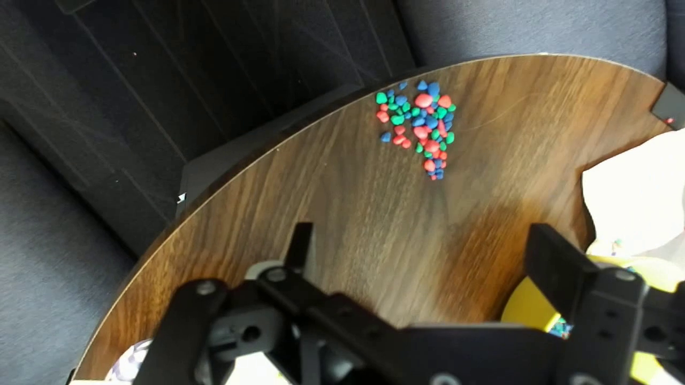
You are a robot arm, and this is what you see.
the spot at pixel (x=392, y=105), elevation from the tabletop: 0.000 m
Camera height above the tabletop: 0.238 m
